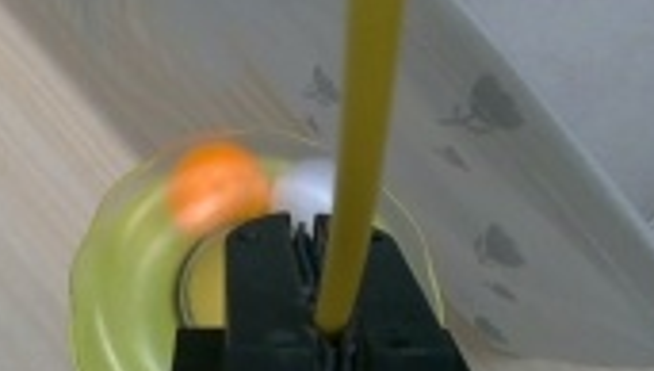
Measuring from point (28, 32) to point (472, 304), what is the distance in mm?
259

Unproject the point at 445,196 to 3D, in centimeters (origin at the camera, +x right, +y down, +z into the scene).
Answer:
(4.4, 0.5, 32.4)

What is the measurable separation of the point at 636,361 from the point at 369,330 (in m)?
0.244

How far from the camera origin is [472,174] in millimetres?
290

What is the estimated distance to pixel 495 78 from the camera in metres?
0.245

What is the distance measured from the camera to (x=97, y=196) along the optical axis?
40.8cm

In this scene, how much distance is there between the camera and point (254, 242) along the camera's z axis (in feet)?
0.397

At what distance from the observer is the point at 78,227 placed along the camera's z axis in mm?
404

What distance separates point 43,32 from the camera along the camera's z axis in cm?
41.9

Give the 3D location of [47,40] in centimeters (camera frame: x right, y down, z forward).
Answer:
(-14.4, -7.5, 41.8)

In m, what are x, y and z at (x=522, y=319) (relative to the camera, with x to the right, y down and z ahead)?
(0.080, 0.056, 0.355)

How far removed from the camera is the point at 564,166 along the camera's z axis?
0.243 metres

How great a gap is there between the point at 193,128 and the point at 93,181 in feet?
0.188

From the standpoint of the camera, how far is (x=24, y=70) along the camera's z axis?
414mm

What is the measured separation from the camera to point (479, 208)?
0.305 meters

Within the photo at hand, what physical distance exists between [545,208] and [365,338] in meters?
0.192
